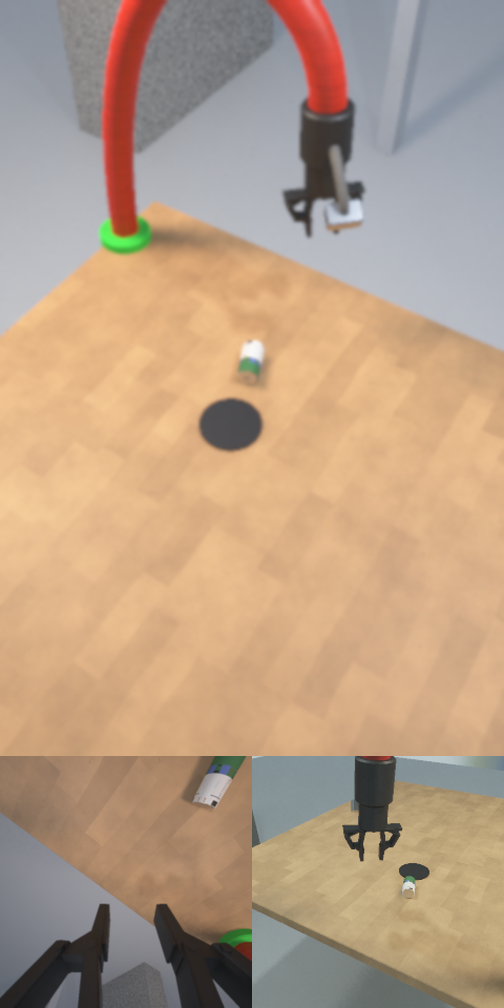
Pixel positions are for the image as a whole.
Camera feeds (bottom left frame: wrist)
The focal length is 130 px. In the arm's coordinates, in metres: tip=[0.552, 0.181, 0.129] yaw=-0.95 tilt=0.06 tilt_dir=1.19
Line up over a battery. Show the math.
Battery: at (217, 780)
Going straight down, the gripper lands at: (126, 852)
Offset right in the picture ≈ 0.112 m
Offset up in the picture ≈ 0.098 m
Picture right, in the arm's axes = (cos(yaw), sin(yaw)) = (cos(-0.95), sin(-0.95)) = (0.582, -0.813)
Picture up, in the arm's axes = (-sin(yaw), cos(yaw)) = (0.813, 0.582)
Move = offset right * picture right + offset up * picture up = 0.112 * (0.582, -0.813) + 0.098 * (0.813, 0.582) = (0.145, -0.034) m
New position = tip + move = (0.552, 0.181) + (0.145, -0.034) = (0.697, 0.147) m
Distance to move = sqrt(0.145^2 + (-0.034)^2) = 0.149 m
Lined up to begin with (within 0.02 m)? 0.149 >= 0.02, so no
